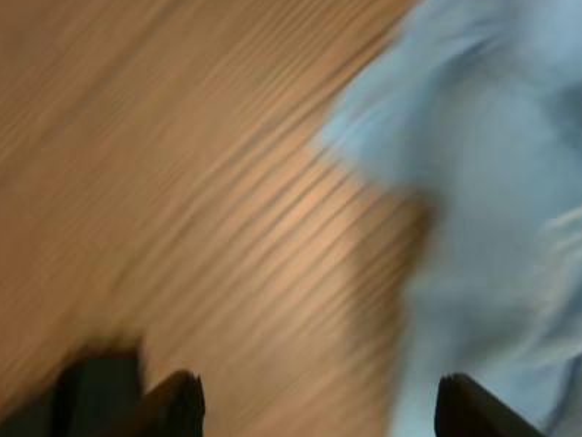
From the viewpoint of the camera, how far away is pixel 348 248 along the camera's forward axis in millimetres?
249

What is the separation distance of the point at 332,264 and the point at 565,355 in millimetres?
127

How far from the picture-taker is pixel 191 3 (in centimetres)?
25.7

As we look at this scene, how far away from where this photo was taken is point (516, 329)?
23.2cm

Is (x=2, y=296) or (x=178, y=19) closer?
(x=178, y=19)

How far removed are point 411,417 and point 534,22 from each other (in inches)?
8.03

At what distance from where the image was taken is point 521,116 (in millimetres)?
229

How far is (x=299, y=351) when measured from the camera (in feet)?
0.844

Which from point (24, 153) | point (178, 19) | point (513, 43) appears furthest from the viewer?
point (24, 153)

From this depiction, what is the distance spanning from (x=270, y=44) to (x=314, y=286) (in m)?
0.130

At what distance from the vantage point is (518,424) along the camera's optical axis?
6.6 centimetres

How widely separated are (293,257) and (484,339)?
0.106 m

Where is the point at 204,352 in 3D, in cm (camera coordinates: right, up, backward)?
(-4.8, -7.5, -26.7)

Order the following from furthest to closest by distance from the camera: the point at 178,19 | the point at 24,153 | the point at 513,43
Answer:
the point at 24,153 > the point at 178,19 > the point at 513,43

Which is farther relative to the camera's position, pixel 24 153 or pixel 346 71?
pixel 24 153

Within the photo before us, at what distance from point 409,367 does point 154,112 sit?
0.192 metres

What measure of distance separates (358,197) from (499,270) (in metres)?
0.080

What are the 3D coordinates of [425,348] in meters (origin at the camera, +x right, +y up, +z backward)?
(0.069, -0.066, -0.237)

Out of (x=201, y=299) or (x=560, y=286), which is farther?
(x=201, y=299)

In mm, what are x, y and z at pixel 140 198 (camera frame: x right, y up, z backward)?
(-83, 11, -269)

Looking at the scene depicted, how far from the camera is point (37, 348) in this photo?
0.286 m

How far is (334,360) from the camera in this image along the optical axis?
254 mm

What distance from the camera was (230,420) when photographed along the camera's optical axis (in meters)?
0.267
